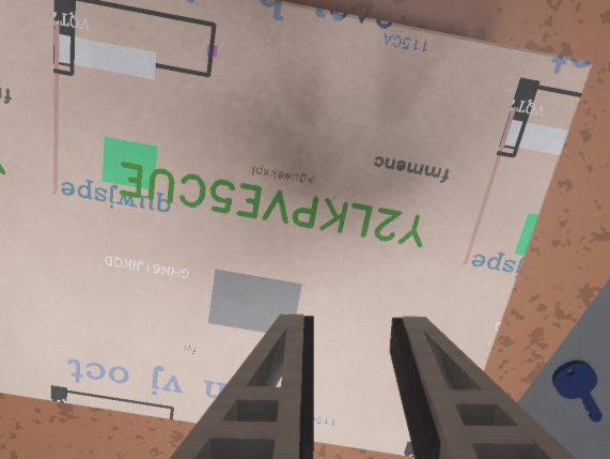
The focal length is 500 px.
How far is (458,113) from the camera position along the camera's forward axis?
134 mm

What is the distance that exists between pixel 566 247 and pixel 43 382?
22.6 centimetres

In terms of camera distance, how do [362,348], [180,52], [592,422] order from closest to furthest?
[180,52] < [362,348] < [592,422]

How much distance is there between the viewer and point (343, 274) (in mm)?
151

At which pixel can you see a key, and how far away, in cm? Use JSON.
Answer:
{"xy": [578, 385], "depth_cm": 26.2}

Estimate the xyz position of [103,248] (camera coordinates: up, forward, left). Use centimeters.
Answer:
(-0.6, 15.0, 6.0)

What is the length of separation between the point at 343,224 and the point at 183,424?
0.187 metres

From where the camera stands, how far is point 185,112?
0.445ft

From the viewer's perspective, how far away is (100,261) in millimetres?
151

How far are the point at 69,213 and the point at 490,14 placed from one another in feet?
0.576

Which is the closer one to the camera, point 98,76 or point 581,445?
point 98,76

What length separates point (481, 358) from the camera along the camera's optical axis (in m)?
0.160

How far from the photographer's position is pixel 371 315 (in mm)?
155

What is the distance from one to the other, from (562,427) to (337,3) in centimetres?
24.8

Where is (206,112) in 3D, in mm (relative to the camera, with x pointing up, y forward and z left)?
(31, 135, 27)

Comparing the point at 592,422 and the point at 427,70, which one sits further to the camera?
the point at 592,422

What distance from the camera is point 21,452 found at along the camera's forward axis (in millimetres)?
286

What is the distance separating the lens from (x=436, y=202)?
0.143m

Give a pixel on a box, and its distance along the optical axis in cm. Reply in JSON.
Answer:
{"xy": [249, 189], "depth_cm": 14.3}
